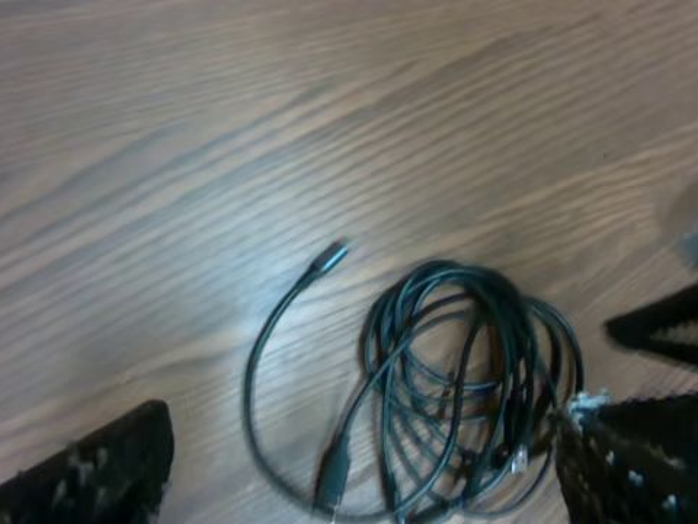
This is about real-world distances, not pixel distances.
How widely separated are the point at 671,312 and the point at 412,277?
0.142 metres

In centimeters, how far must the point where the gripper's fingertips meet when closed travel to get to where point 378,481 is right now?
20.4

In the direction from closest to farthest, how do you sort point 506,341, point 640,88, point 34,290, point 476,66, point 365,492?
point 34,290
point 365,492
point 506,341
point 476,66
point 640,88

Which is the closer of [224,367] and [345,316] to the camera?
[224,367]

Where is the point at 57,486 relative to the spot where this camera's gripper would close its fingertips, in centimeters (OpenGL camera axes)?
(-4.2, 0.4, 3.1)

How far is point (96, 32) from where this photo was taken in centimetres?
27.5

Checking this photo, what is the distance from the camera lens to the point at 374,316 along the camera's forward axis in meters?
0.289

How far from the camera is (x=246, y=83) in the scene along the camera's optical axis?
294mm

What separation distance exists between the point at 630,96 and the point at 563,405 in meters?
0.264

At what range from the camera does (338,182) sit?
300mm

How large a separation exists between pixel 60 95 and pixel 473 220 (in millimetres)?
258

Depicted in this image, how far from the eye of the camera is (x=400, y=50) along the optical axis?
1.080 ft

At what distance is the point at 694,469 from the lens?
15.1 cm

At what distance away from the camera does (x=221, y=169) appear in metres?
0.281

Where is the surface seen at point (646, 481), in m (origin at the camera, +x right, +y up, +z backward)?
(0.042, -0.031, -0.064)

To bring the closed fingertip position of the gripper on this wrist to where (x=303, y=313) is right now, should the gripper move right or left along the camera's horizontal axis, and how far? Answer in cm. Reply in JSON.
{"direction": "left", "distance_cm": 3.0}

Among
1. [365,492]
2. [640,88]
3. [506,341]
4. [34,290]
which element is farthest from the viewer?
[640,88]

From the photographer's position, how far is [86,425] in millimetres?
241

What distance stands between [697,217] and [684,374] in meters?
0.267

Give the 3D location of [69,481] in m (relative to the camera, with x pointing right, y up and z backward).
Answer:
(-0.038, -0.030, -0.066)

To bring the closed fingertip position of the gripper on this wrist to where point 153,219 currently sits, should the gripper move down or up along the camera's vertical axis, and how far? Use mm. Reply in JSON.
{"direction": "up", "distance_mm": 58}

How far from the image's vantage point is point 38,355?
0.789 ft

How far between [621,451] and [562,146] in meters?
0.330

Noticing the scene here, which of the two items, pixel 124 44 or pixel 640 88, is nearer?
pixel 124 44

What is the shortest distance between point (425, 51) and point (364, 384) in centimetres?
23.4

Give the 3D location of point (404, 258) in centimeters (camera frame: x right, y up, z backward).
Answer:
(3.6, 0.2, -30.4)

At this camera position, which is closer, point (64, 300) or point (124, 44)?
point (64, 300)
